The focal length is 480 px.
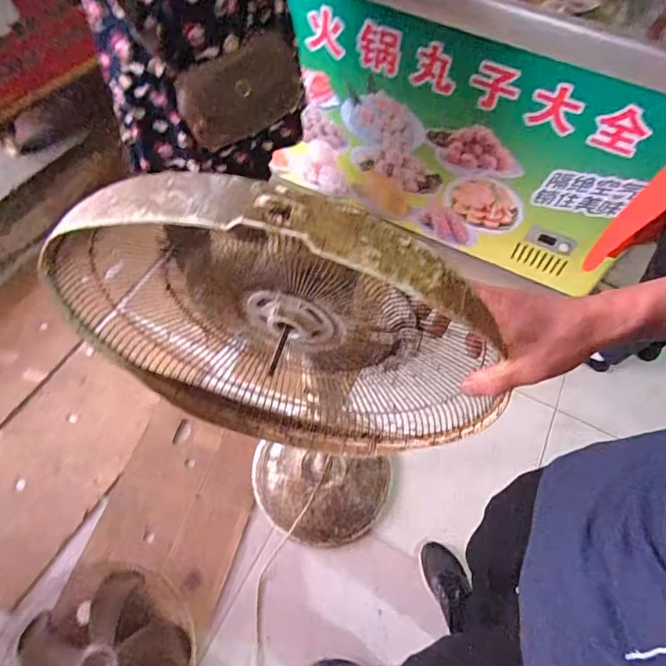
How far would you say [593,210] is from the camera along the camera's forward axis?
4.199 ft

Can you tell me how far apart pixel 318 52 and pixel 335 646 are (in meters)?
1.524

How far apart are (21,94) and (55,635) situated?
1438 mm

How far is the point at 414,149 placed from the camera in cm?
139.8

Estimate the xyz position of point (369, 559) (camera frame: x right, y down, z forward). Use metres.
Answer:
(0.094, 0.581, 1.227)

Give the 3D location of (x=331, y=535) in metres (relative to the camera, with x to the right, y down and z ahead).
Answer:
(-0.002, 0.520, 1.227)

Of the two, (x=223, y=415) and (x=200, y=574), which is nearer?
(x=223, y=415)

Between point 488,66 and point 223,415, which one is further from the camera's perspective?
point 488,66

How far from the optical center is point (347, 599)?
1189mm

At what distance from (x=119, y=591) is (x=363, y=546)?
58.5 centimetres

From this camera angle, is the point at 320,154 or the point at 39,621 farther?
the point at 320,154

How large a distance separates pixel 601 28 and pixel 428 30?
1.247 feet

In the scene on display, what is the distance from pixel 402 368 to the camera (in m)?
0.560

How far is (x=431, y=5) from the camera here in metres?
1.091

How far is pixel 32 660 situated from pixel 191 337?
0.928 meters

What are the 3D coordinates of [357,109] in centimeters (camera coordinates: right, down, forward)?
(7.3, -65.7, 138.9)

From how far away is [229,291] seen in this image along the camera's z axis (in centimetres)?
50.4

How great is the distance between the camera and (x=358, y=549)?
1234 mm

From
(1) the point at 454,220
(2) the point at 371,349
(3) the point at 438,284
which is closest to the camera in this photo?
(3) the point at 438,284

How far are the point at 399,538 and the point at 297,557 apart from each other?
26.8cm

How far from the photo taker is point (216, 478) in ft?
4.251

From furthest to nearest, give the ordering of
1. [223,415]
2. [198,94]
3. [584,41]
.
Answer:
[584,41] → [198,94] → [223,415]

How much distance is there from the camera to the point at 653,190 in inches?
40.66
